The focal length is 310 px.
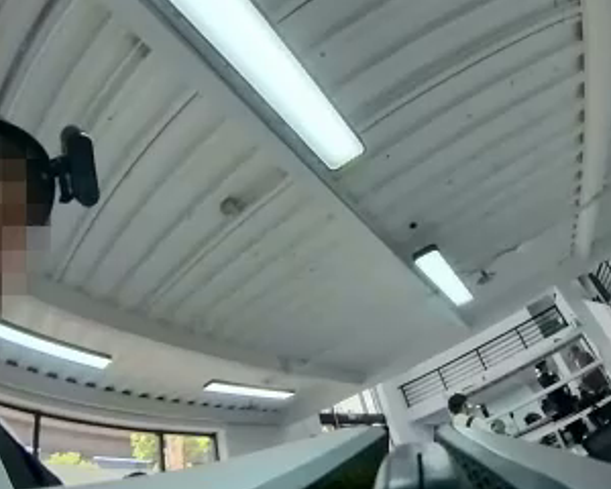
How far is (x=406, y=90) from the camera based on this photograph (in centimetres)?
153.9

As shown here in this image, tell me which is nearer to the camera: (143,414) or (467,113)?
(467,113)

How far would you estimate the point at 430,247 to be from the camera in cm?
202.2

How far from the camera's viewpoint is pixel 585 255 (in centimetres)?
287.4

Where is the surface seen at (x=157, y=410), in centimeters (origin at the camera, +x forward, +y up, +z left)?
(396.1, -216.3, 214.1)

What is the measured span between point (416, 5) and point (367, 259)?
1866 millimetres

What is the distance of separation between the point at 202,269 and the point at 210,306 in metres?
0.49

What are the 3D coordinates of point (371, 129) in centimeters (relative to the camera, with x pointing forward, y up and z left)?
(170.3, 66.4, -35.0)

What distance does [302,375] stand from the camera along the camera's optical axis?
3.73 meters

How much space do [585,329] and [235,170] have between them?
13.409ft

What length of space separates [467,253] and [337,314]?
1493 millimetres

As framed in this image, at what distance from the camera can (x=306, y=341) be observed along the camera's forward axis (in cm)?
350.1

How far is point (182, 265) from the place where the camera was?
230.2 cm

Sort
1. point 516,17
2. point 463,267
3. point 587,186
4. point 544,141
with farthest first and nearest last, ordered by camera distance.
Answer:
point 463,267, point 587,186, point 544,141, point 516,17

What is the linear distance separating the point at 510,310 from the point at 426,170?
2843 millimetres

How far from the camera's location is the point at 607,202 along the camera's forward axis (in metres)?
2.38

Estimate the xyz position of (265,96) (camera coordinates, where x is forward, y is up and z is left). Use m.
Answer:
(1.161, 0.551, 0.168)

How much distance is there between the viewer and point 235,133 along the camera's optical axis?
1.65m

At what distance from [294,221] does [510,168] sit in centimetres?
168.3

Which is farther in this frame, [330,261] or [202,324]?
[202,324]

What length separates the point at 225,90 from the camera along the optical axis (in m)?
1.27

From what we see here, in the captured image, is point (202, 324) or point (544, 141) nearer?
point (544, 141)

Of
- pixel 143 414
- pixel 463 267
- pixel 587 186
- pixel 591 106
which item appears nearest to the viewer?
pixel 591 106
